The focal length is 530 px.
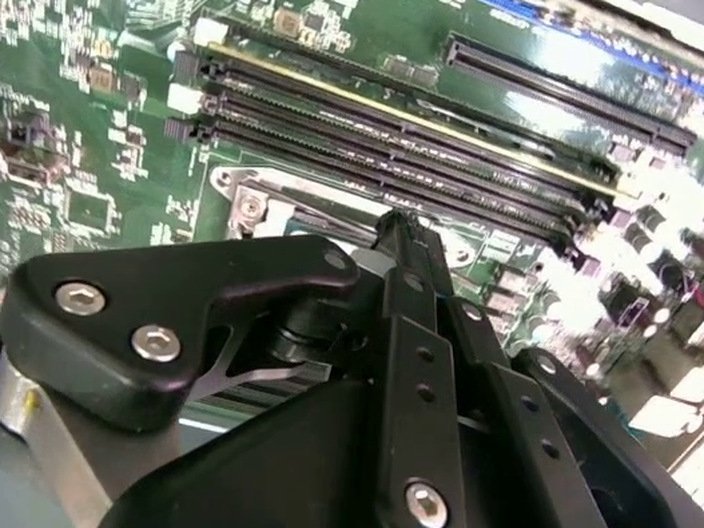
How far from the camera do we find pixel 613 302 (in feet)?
0.712

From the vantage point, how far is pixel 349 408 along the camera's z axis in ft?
0.277

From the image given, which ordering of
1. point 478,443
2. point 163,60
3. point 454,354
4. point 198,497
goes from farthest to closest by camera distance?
1. point 163,60
2. point 454,354
3. point 478,443
4. point 198,497

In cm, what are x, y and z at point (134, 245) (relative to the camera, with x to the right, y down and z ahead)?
(-8.5, -0.7, 20.9)

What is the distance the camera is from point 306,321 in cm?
11.0

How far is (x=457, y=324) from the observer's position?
0.390 feet

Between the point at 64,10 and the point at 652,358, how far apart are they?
0.256 m

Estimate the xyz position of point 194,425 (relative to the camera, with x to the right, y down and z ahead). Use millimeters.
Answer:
(-74, 77, 250)

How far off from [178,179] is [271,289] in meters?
0.112

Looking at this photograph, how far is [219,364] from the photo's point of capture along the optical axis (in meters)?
0.099

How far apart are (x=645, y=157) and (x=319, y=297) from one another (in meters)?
0.142

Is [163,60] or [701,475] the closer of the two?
[163,60]

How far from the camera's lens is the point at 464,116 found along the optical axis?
0.179 m

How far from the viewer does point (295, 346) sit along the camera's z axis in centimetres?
11.0

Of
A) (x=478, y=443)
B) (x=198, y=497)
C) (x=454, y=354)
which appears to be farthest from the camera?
(x=454, y=354)

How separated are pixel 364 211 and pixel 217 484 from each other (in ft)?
0.470

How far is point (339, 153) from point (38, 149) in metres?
0.105

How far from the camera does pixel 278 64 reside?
0.144 m

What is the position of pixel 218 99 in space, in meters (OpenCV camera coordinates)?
(-0.043, -0.053, 0.173)

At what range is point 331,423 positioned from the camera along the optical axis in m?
0.080

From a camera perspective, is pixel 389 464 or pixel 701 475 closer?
pixel 389 464

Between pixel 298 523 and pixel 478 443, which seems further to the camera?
pixel 478 443

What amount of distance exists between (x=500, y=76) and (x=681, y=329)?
5.30 inches
